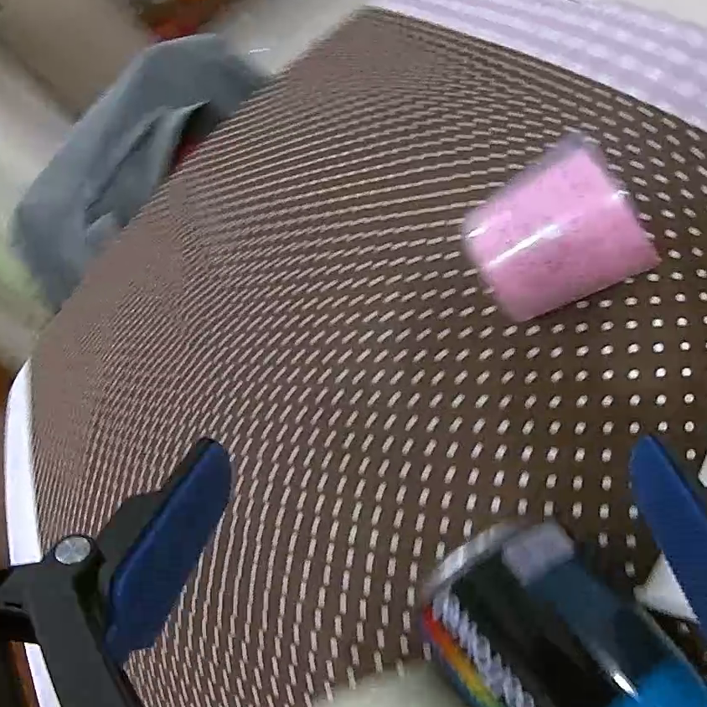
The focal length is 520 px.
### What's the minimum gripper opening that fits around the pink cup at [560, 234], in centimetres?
6.5 centimetres

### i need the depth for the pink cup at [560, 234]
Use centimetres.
18.9 centimetres

